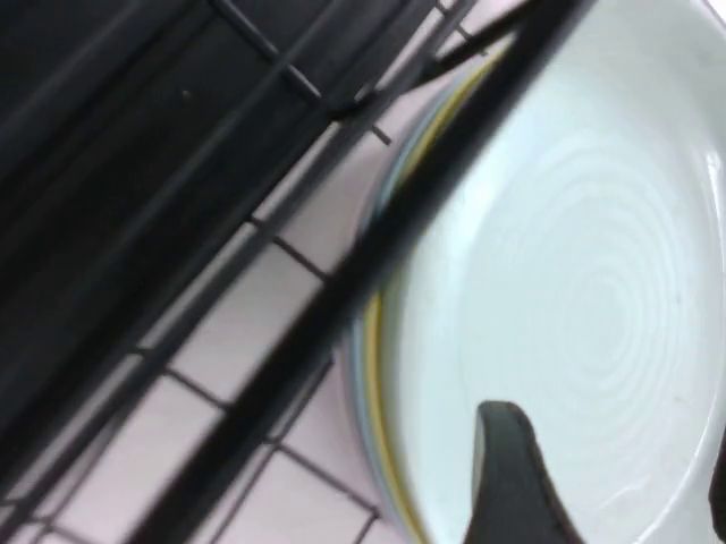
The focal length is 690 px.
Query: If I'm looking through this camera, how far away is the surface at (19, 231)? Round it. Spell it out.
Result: eighteen centimetres
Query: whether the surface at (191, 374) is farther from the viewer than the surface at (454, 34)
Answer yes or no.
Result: no
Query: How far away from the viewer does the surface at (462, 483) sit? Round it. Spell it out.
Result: nineteen centimetres
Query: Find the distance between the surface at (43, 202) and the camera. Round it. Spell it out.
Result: eighteen centimetres
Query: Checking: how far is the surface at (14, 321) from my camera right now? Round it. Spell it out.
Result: seventeen centimetres
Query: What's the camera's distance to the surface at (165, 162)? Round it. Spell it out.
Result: nineteen centimetres
